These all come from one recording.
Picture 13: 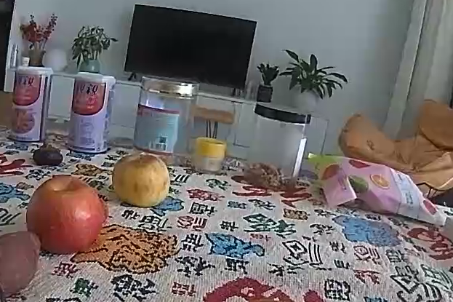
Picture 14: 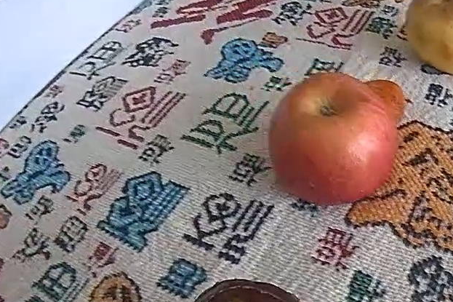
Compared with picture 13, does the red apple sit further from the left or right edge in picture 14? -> left
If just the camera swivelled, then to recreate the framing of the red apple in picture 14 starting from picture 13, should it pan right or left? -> left
